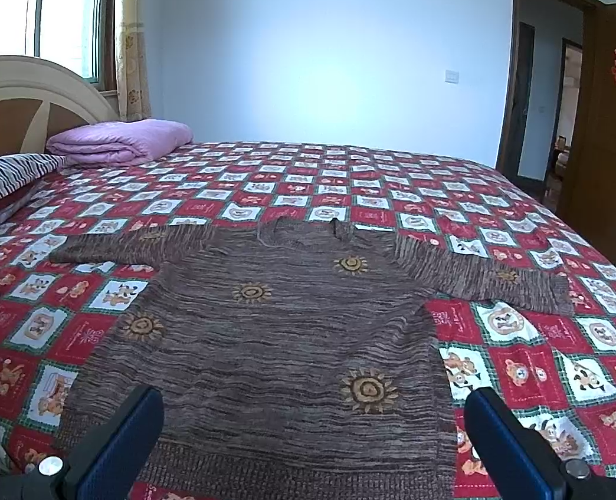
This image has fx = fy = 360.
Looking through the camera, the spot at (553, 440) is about 10.4in away.
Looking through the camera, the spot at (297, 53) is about 85.9in away.
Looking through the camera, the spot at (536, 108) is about 136.6in away.
